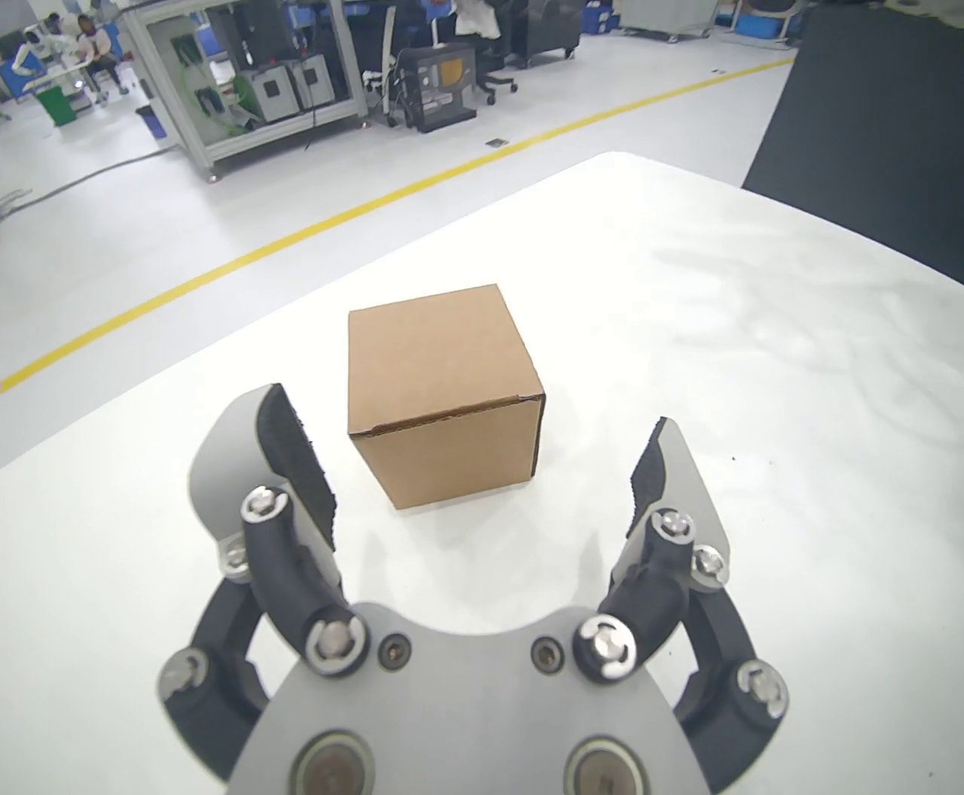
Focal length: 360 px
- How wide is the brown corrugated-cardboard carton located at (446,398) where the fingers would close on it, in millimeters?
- The brown corrugated-cardboard carton located at (446,398): about 80mm.
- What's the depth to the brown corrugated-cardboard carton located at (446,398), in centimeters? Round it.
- Estimated at 15cm.
